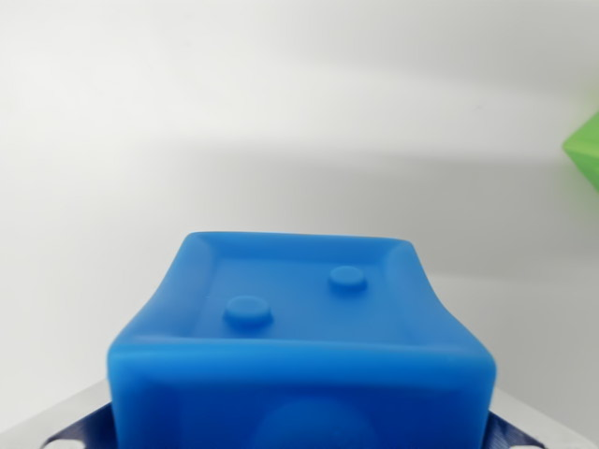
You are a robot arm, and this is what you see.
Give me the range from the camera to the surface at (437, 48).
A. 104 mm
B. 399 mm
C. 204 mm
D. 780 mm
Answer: C
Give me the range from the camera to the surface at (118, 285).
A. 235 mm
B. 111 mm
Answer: A
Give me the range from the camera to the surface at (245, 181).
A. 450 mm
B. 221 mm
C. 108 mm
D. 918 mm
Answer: B
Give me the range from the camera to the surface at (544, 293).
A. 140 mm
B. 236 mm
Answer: B
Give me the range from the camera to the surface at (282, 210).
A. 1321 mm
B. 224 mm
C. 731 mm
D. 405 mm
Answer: B
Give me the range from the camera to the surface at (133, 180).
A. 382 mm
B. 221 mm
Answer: B
